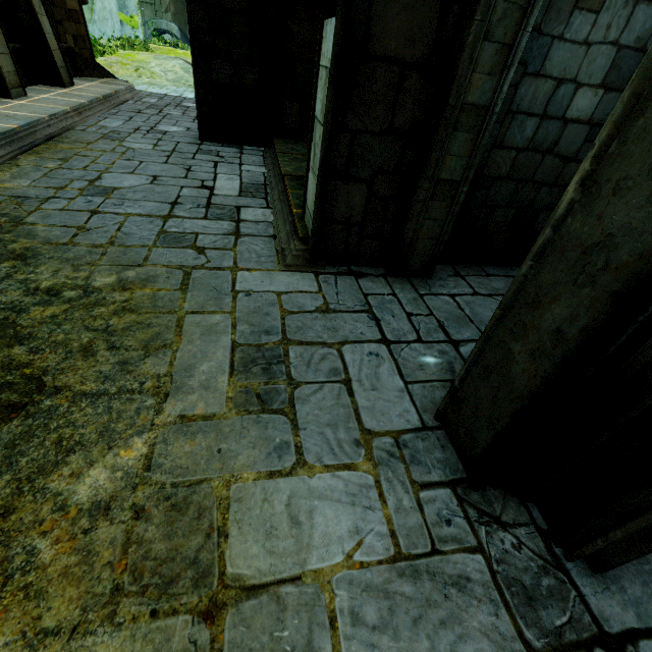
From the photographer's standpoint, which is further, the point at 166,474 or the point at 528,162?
the point at 528,162

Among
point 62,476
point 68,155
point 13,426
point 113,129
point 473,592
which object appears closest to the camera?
point 473,592

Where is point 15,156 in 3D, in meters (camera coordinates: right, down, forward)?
(-5.21, -2.85, 5.48)

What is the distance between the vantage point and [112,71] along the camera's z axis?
1531 centimetres

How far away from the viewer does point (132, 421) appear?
2145mm

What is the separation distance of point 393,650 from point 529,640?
68 centimetres

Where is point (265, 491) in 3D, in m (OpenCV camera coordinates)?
(-0.36, 0.98, 1.92)

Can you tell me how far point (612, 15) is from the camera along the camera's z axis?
3059 millimetres

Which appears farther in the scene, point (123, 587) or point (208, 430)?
point (208, 430)

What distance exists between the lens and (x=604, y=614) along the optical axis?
1.69 meters

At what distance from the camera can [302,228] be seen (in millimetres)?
4191

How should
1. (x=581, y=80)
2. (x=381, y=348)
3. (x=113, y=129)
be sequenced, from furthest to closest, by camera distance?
(x=113, y=129), (x=581, y=80), (x=381, y=348)

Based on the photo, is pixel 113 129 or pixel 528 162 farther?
pixel 113 129

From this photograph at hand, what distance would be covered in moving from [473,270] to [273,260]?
109 inches

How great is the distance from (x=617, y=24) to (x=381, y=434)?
4430mm

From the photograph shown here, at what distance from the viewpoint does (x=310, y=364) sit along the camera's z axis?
109 inches

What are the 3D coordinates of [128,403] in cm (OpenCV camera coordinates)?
(-135, 54, 224)

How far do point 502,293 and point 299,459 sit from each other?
344cm

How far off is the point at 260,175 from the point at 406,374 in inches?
215

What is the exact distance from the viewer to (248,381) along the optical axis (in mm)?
2527

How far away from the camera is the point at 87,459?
6.30 feet

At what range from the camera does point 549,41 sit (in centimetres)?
310

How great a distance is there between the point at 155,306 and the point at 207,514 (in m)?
2.00
